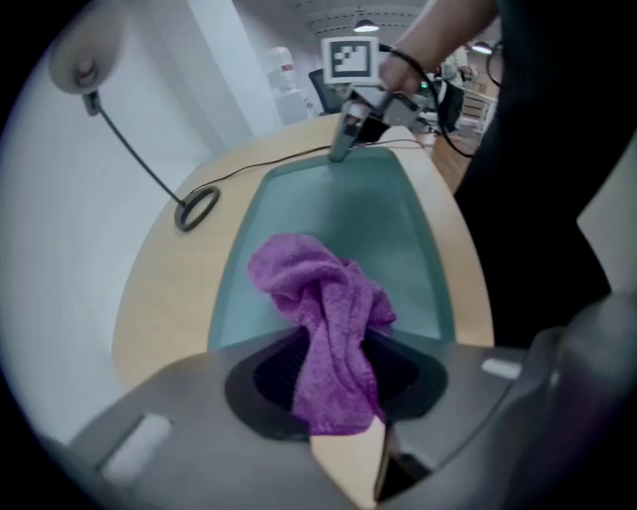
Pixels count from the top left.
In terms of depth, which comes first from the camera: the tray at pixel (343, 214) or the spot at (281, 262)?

Closer: the spot at (281, 262)

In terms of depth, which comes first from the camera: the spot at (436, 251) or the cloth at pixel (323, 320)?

Closer: the cloth at pixel (323, 320)

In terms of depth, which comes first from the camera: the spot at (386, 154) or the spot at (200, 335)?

Closer: the spot at (200, 335)

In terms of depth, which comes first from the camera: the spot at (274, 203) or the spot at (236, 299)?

Closer: the spot at (236, 299)

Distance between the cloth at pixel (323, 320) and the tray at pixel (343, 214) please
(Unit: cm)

Roughly 12.9 cm.

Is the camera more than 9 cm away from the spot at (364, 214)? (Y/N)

Y

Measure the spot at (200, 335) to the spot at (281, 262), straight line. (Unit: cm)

The distance is about 16.4 cm.

